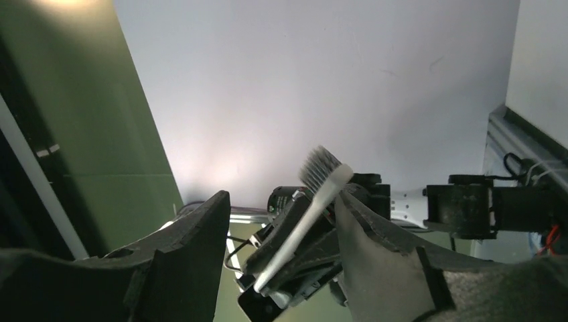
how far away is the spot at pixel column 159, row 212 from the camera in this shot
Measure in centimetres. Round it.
About 149 centimetres.
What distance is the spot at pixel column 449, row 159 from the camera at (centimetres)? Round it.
About 71 centimetres.
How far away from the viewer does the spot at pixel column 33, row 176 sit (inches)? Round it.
About 60 inches.
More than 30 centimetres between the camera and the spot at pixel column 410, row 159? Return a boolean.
True
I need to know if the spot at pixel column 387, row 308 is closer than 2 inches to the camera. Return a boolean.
False
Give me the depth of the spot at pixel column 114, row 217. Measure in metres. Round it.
About 1.61 metres.
